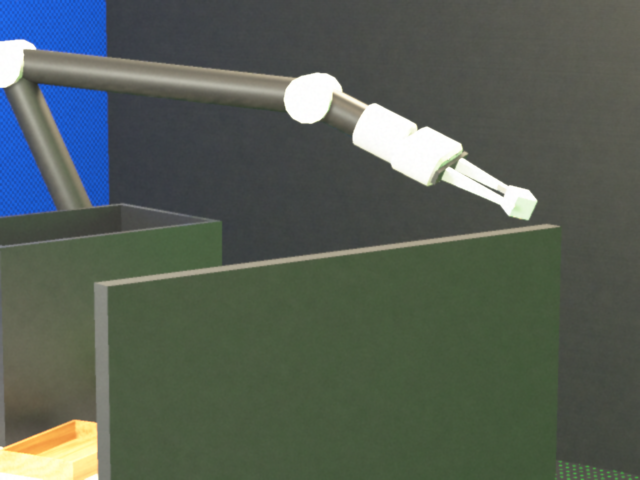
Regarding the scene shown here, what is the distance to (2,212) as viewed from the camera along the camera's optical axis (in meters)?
5.743

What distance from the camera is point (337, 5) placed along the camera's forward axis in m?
5.469

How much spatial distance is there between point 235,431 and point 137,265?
520 mm

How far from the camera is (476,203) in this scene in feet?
17.259

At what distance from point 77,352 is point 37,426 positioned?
92 mm

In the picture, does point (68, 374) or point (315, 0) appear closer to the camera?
point (68, 374)

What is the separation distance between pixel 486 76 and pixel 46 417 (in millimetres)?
3401

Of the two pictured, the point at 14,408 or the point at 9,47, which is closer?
the point at 14,408

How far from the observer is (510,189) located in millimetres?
2123

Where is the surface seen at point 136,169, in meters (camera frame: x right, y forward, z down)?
(-0.626, 6.051, -0.241)

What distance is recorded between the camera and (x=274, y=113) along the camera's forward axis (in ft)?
18.594

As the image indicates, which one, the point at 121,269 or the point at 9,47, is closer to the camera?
the point at 121,269

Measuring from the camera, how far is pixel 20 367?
1.916 metres

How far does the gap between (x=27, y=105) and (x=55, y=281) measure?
40.5 cm

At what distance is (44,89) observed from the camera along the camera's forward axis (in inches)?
230.05

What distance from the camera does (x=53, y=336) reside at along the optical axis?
1.940 m

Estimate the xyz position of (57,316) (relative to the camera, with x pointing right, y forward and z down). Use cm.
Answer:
(-28.7, 194.0, 8.4)
